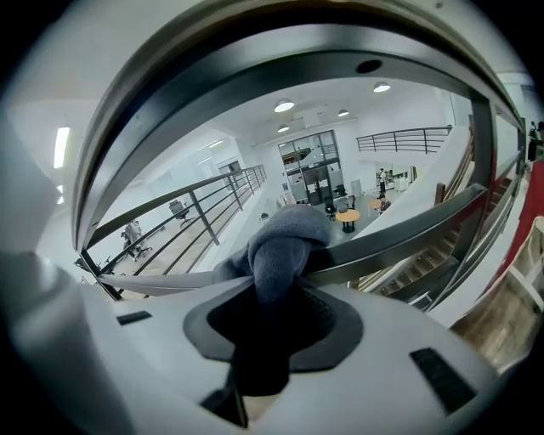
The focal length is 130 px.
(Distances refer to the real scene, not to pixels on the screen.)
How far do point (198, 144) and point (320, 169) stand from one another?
6964 mm

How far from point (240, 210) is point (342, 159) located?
285.52 inches

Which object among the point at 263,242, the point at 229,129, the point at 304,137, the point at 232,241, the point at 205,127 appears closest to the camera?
the point at 263,242

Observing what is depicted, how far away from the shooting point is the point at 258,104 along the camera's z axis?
358.3 cm

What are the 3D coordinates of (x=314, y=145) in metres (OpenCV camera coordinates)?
(2.683, -4.229, 7.267)

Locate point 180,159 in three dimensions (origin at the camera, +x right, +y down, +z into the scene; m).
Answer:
(-4.006, -2.364, 4.679)

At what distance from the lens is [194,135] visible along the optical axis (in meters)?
4.389

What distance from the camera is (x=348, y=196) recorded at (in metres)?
7.601

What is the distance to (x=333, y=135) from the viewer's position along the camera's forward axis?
6.737 m

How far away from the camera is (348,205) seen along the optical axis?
6.219 meters

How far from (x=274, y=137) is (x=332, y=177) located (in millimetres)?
4501

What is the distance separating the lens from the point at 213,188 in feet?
16.503

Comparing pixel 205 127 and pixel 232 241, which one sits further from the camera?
pixel 205 127

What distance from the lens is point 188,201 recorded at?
487.8 cm

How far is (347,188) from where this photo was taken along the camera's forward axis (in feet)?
24.900

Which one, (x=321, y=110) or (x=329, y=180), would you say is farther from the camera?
(x=329, y=180)

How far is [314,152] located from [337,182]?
2.461 metres

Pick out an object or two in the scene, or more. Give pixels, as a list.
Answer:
- cloth (285, 242)
- thinner metal rail (409, 232)
